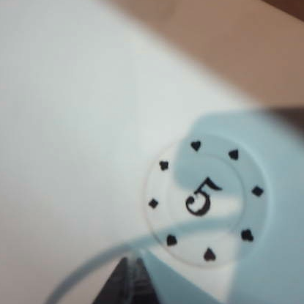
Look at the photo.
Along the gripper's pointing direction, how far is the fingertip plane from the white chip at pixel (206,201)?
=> 0.013 meters
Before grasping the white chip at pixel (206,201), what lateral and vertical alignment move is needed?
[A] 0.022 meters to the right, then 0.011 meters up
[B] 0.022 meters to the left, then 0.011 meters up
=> A
